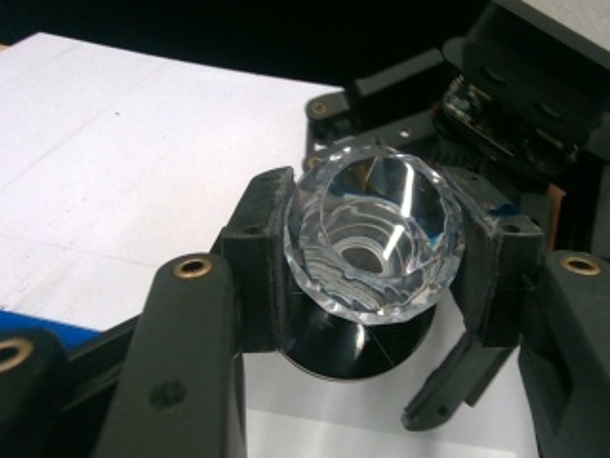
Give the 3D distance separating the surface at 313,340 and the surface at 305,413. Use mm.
about 103 mm
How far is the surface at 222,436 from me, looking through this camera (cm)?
about 4.7 cm
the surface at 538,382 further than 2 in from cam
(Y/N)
Y
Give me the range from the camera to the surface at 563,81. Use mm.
about 110 mm
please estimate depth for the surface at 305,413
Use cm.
about 19.4 cm
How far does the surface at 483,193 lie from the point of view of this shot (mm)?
about 92 mm
